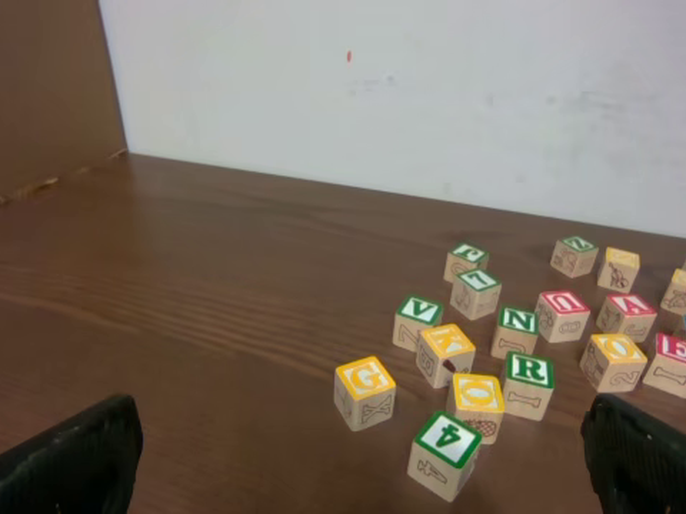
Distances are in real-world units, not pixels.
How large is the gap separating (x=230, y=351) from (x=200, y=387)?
3.8cm

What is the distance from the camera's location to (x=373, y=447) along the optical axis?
0.284 metres

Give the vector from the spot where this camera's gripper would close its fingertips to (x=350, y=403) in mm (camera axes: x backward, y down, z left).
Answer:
(-192, 57, -3)

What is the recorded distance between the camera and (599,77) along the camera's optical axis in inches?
19.58

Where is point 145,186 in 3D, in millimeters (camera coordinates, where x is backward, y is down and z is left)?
(-620, -93, 260)

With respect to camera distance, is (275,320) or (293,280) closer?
(275,320)

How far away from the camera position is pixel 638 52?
0.476m

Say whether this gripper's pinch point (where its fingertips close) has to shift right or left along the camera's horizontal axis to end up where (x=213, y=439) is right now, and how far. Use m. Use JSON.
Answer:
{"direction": "left", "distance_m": 0.082}

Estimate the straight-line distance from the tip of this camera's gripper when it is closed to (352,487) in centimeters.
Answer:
19.3

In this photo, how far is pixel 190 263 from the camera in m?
0.460

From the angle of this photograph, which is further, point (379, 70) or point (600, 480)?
point (379, 70)

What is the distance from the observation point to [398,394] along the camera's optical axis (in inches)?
12.70

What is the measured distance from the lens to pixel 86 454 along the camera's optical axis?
0.269ft

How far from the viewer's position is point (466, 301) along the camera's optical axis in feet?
1.293

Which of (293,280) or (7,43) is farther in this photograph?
(7,43)

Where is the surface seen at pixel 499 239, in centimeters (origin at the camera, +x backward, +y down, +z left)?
(-52.7, -2.1, -18.0)

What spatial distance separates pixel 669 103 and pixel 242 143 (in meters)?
0.531

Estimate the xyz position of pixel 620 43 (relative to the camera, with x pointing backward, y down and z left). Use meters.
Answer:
(-0.477, -0.226, -0.295)

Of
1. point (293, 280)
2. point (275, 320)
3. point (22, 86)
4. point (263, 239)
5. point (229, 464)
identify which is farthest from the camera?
point (22, 86)

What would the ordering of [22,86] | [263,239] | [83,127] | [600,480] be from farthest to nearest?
[83,127], [22,86], [263,239], [600,480]

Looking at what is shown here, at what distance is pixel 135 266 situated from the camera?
1.481ft

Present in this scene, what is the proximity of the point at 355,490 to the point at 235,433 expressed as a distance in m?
0.083

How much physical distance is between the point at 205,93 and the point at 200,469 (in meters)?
0.527

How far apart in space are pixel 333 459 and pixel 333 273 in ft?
0.672

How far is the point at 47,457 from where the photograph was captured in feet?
0.240

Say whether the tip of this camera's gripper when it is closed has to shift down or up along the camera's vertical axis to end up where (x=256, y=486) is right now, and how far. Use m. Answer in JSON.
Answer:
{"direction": "down", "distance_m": 0.095}

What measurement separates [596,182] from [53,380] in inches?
22.90
